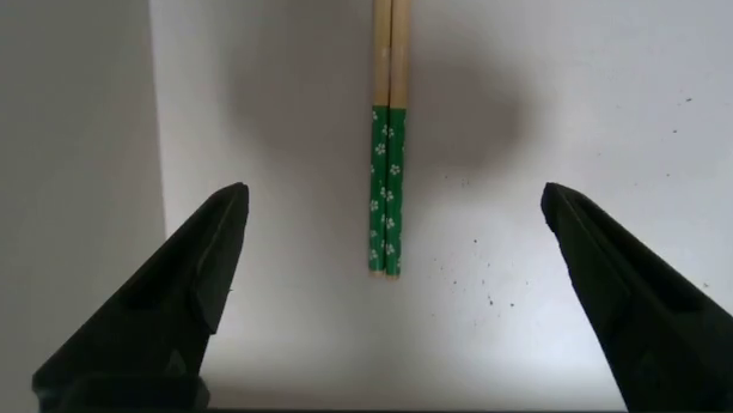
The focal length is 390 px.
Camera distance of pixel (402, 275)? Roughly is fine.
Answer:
0.21 meters
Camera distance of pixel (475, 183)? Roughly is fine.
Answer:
0.19 meters
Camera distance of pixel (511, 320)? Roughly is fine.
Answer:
0.21 meters
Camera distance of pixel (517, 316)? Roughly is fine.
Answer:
0.21 meters
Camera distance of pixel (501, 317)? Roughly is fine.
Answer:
0.21 meters
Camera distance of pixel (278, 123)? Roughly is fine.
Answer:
0.19 meters
